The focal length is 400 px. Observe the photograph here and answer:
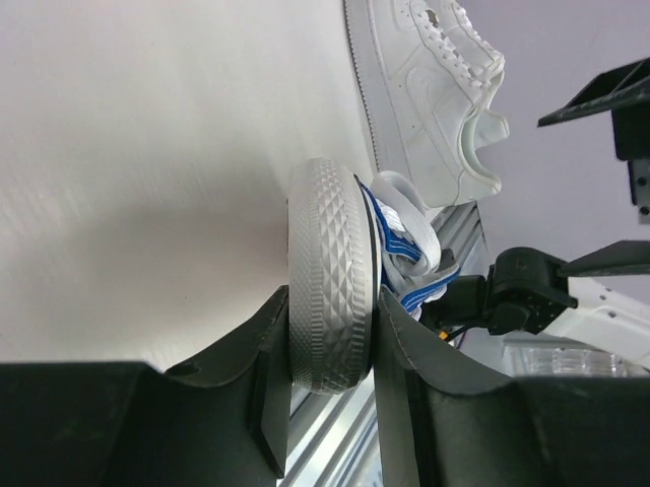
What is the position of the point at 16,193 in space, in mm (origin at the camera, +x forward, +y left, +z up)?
(159, 127, 21)

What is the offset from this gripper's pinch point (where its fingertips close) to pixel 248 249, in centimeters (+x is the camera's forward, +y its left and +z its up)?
(11.3, 5.5, 1.6)

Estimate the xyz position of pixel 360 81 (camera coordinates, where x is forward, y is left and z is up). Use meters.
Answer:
(0.411, -0.031, 0.170)

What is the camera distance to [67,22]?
0.18 meters

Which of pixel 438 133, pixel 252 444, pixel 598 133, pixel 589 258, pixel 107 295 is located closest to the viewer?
pixel 252 444

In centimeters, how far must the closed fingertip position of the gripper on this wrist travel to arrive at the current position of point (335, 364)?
4.0

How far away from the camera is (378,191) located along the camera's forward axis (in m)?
0.20

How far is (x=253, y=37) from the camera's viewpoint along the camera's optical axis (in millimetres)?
285

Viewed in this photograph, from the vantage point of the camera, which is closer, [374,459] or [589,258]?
[589,258]

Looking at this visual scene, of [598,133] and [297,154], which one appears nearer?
[297,154]

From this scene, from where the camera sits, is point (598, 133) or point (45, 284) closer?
point (45, 284)

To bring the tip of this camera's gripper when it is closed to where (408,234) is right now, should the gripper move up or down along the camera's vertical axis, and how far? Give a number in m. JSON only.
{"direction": "up", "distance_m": 0.024}

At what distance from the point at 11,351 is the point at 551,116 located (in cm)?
28.3

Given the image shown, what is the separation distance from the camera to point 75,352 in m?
0.17

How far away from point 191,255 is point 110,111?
0.276 feet

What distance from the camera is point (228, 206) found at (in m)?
0.25

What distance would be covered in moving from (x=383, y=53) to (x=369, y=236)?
33.7cm

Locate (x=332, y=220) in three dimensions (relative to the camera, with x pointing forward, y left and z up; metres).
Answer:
(0.116, -0.001, 0.007)

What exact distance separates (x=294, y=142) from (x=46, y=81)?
0.17 meters

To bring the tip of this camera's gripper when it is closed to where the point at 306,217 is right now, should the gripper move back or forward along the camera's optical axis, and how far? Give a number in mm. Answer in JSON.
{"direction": "back", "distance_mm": 32}

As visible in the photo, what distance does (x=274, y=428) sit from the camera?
88 millimetres

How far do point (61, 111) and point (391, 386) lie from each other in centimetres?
18.5

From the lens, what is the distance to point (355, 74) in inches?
16.20

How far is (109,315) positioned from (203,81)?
0.15 m

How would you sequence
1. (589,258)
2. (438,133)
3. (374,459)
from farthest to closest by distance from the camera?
(438,133), (374,459), (589,258)

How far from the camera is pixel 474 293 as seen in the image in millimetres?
457

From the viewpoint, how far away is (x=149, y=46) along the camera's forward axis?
21.5 centimetres
